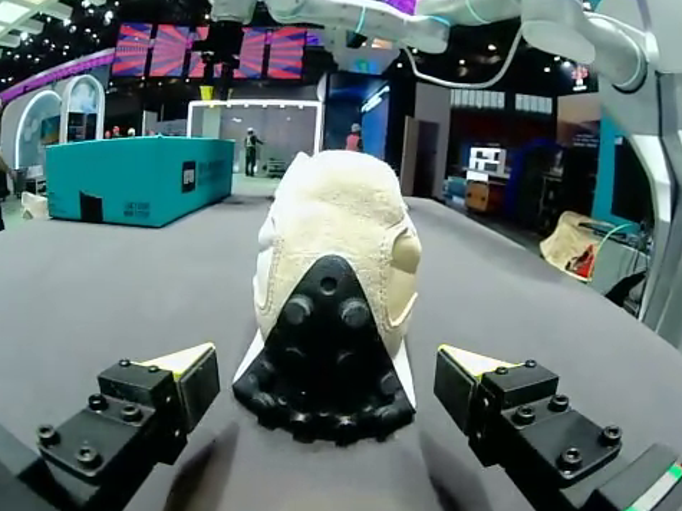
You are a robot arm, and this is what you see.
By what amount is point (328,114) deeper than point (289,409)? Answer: Approx. 5.8 metres
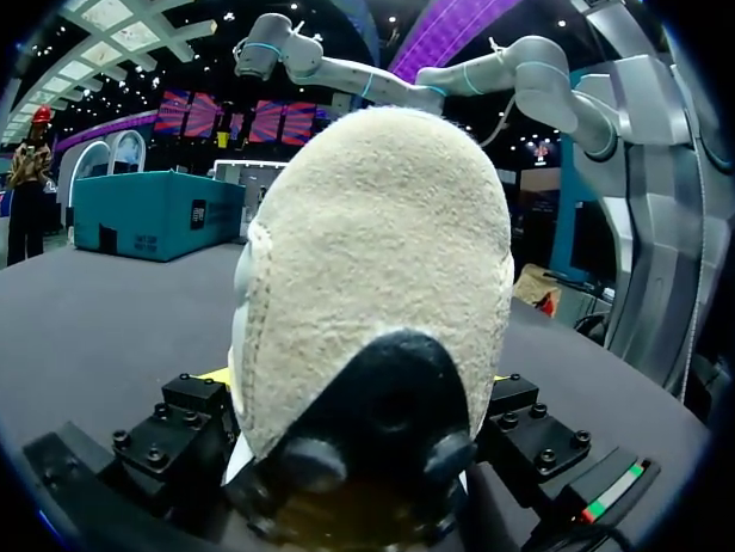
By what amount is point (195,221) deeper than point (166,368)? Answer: Approx. 0.3 metres
